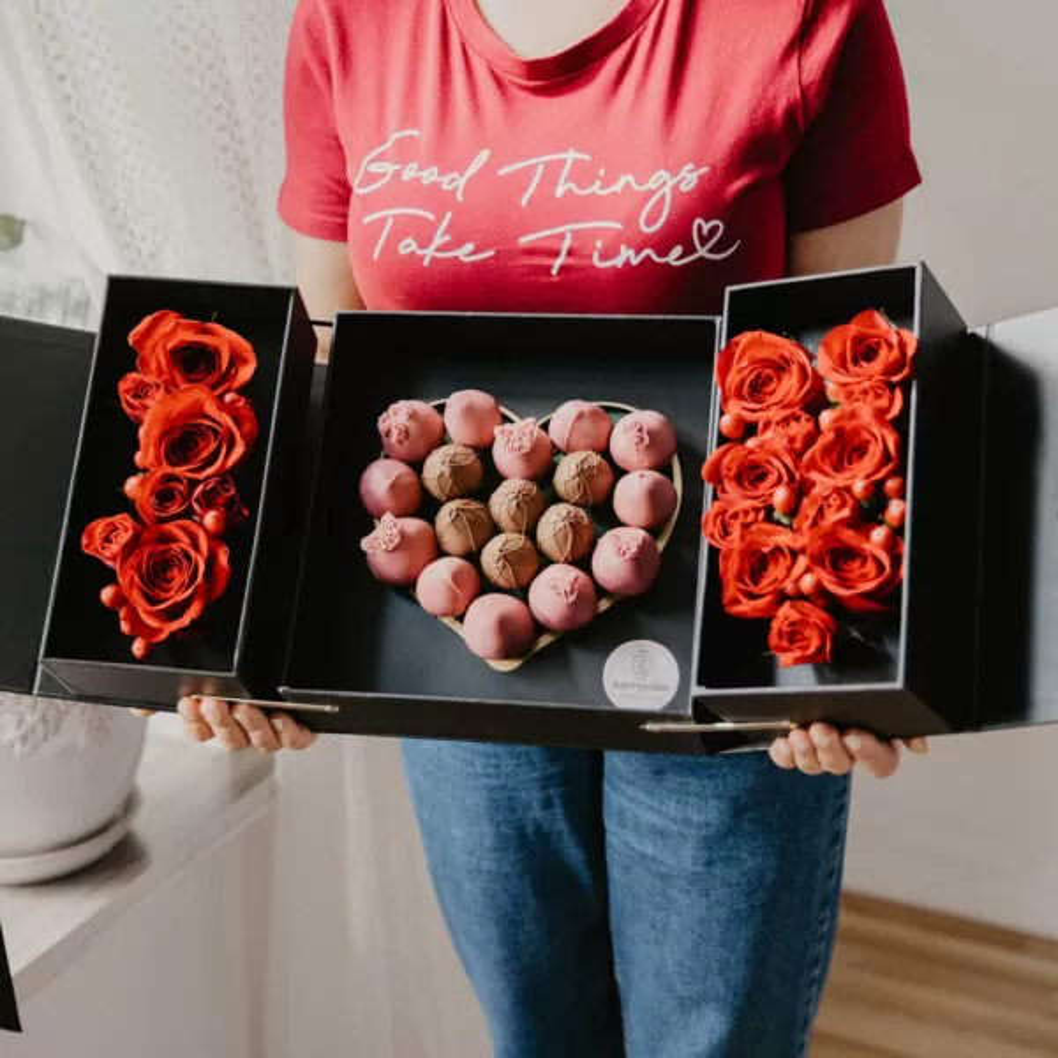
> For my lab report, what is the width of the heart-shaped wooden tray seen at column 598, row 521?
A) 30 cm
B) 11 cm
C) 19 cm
C) 19 cm
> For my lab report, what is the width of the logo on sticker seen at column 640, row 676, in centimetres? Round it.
5 cm
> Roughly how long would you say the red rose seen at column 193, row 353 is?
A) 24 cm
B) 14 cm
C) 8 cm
C) 8 cm
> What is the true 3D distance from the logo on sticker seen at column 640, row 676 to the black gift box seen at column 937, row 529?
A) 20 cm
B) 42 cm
A) 20 cm
